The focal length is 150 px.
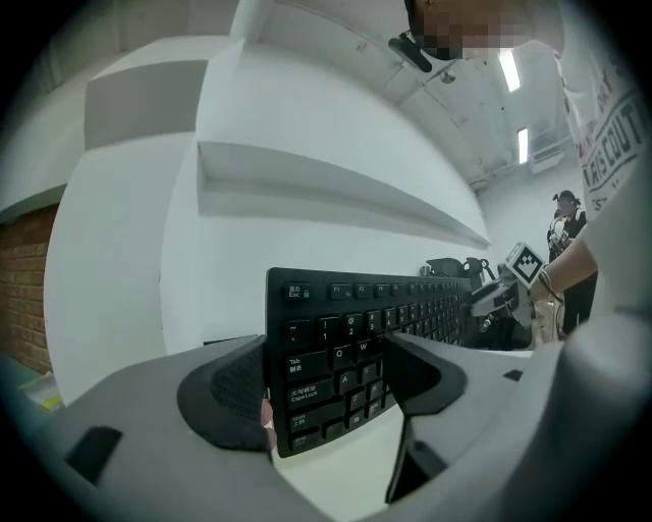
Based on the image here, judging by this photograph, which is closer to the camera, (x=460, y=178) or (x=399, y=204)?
(x=399, y=204)

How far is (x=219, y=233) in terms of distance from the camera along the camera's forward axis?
409mm

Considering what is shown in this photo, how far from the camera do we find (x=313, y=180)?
0.550 m

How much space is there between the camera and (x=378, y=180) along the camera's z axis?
23.01 inches

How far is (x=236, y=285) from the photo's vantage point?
1.332ft

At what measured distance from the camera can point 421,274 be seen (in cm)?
86.2

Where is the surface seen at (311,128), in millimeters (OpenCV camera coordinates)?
(-59, -480, 462)

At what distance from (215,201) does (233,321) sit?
0.379 meters

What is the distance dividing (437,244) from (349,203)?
875 millimetres

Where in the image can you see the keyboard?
[346,348]

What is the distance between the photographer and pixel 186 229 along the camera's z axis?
0.300m

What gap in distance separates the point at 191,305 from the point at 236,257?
18.4 centimetres

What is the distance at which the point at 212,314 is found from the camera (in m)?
0.354

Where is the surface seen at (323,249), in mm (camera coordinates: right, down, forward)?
(-14, -40, 575)

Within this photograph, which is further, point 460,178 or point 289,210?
point 460,178

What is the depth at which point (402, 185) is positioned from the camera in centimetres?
67.9

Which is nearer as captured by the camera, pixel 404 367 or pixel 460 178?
pixel 404 367

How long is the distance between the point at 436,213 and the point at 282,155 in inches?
42.22
